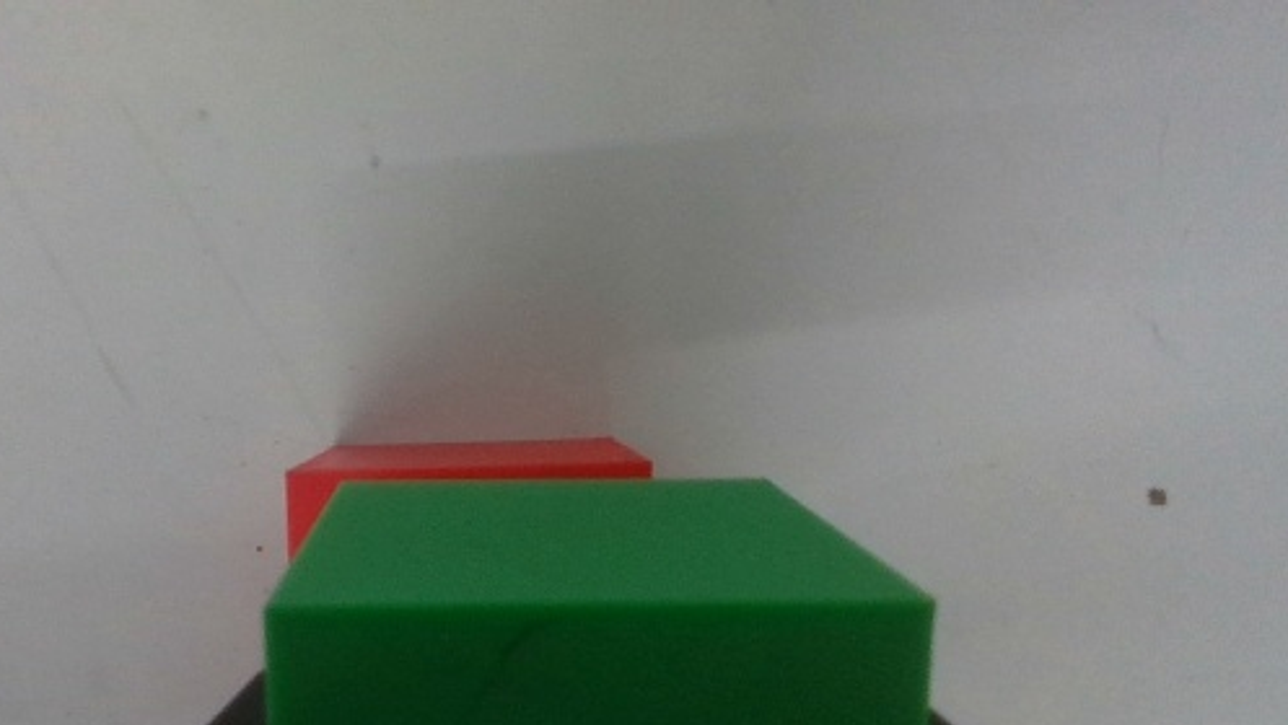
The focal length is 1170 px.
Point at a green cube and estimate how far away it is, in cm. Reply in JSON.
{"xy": [597, 669], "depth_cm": 9.7}
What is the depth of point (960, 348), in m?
0.211
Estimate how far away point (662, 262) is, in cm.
20.7
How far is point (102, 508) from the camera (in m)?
0.206
